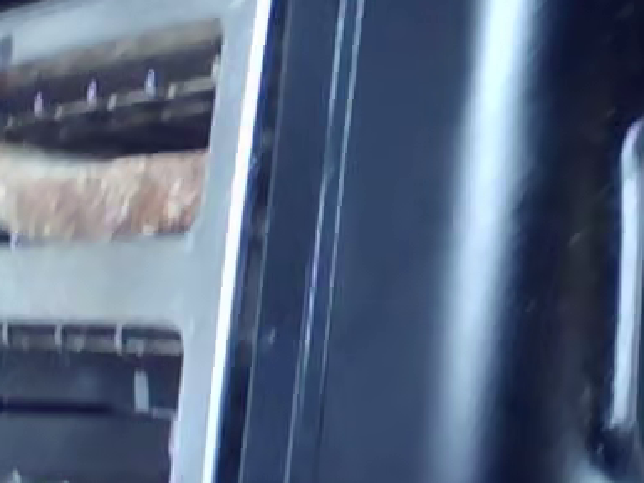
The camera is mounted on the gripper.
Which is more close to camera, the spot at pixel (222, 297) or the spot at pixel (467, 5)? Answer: The spot at pixel (467, 5).
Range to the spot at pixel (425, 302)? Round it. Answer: Around 9 in.
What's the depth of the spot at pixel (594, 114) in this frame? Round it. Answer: Around 9 in.
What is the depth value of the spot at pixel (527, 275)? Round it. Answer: Around 8 in.
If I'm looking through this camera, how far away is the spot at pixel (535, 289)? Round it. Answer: Around 8 in.
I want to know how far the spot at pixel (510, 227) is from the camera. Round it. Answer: Around 8 in.
